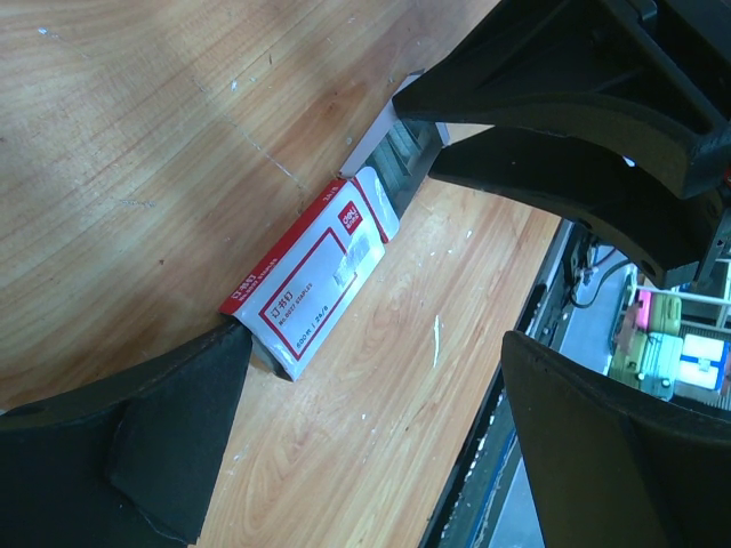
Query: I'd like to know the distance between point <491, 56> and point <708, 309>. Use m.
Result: My estimate is 5.255 meters.
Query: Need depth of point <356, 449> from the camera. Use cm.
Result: Somewhere near 22.3 centimeters.
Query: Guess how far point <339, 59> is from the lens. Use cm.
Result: About 17.0 centimeters from the camera.
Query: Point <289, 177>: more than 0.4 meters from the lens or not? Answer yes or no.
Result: No.
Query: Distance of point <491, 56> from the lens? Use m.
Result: Depth: 0.170 meters.
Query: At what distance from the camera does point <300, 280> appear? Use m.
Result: It's 0.155 meters away.
